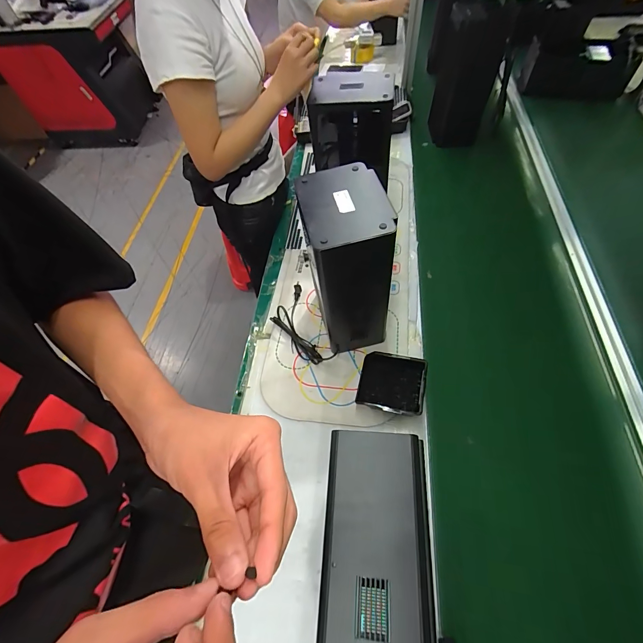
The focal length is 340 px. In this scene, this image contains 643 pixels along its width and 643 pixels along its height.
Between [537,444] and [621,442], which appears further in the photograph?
[537,444]

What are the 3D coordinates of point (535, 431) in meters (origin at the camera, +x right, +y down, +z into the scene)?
(0.647, 0.333, 1.017)

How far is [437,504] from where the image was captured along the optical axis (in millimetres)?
1095

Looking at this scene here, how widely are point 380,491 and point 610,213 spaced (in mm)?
1279

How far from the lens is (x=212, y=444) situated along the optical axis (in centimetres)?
22.0

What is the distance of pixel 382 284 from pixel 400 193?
587mm

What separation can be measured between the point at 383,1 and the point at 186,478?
6.394 feet

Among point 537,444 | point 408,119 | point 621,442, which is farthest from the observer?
point 408,119

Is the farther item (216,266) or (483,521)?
(216,266)

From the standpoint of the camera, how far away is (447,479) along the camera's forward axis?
1.121 m

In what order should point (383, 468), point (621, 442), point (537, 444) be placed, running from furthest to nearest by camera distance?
point (537, 444)
point (621, 442)
point (383, 468)

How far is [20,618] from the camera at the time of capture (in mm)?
240

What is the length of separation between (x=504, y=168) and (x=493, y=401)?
2.531 ft

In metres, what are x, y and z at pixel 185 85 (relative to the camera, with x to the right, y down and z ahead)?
(-0.261, -0.452, 0.644)

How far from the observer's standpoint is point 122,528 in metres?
0.310

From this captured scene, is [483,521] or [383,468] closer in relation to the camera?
[383,468]

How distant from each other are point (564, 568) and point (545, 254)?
863 millimetres

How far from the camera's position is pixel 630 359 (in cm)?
84.6

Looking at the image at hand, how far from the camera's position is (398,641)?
15.37 inches

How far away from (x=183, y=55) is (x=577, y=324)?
1.118 m

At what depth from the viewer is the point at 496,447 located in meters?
1.082

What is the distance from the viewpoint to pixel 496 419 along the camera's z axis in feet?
3.569

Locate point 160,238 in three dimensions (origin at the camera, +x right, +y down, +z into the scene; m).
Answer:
(-1.041, -0.537, 2.182)
